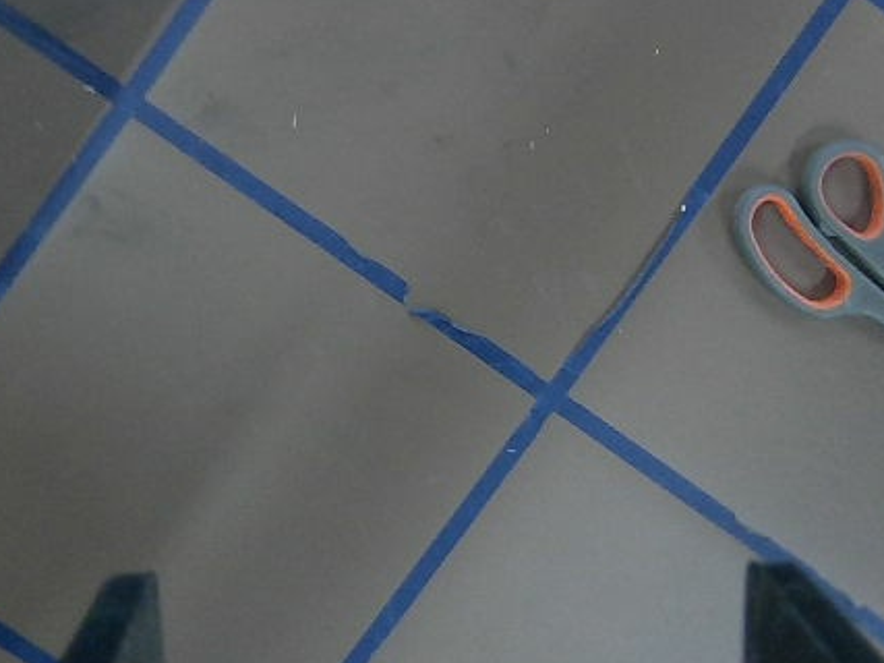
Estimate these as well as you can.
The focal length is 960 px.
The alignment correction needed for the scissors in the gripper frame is 21 cm to the right and 1 cm up.
